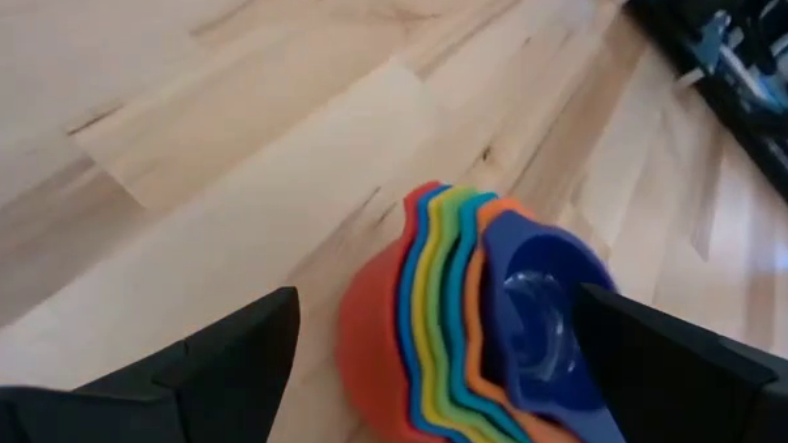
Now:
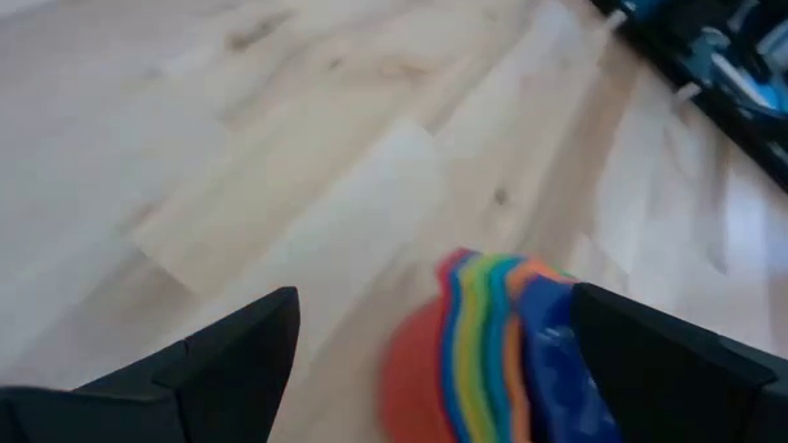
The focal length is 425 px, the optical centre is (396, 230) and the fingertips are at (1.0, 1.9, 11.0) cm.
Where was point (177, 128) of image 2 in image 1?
[142, 37]
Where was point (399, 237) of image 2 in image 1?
[375, 178]
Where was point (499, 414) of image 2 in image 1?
[455, 349]
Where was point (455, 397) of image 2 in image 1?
[408, 326]
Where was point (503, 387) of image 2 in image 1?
[462, 321]
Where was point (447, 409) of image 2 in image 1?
[399, 338]
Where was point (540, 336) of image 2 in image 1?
[505, 276]
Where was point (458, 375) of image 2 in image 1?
[414, 304]
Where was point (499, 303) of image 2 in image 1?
[467, 234]
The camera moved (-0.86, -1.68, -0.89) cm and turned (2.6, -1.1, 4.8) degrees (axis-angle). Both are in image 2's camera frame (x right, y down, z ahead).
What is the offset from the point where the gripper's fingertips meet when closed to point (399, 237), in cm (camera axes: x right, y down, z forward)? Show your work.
Same point in image 1: (375, 178)
Lens distortion: small
With the camera's turn undone = (375, 178) rotated by (-2.6, 1.1, -4.8) degrees = (380, 199)
Parallax in y = 199 − 237 = -38 px
Pixels from centre = 199 − 230 = -31 px
Depth = (focal length × move down − pixels from centre × move ahead) / parallax = (425 × (-1.68) − (-31) × (-0.89)) / (-38) = (-714 − 27.59) / (-38) = -741.59 / (-38) = 19.5 cm
Right of the camera = (x − centre x) × depth / focal length = (399 − 396) × 19.5 / 425 = 0.1 cm
Down from the camera = (y − centre y) × depth / focal length = (237 − 230) × 19.5 / 425 = 0.3 cm
Offset = (right, down, depth) − fingertips = (0.1, 0.3, 19.5) − (1.0, 1.9, 11.0) = (-0.9, -1.6, 8.5) cm
Between the fingers? no
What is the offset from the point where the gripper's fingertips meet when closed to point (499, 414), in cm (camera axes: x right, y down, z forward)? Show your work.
Same point in image 1: (455, 349)
Lens distortion: small
With the camera's turn undone = (455, 349) rotated by (-2.6, 1.1, -4.8) degrees = (475, 365)
Parallax in y = 365 − 414 = -49 px
Pixels from centre = 365 − 230 = 135 px
Depth = (focal length × move down − pixels from centre × move ahead) / parallax = (425 × (-1.68) − 135 × (-0.89)) / (-49) = (-714 − (-120.15)) / (-49) = -593.85 / (-49) = 12.1 cm
Right of the camera = (x − centre x) × depth / focal length = (499 − 396) × 12.1 / 425 = 2.9 cm
Down from the camera = (y − centre y) × depth / focal length = (414 − 230) × 12.1 / 425 = 5.2 cm
Offset = (right, down, depth) − fingertips = (2.9, 5.2, 12.1) − (1.0, 1.9, 11.0) = (1.9, 3.3, 1.1) cm
Between the fingers? no
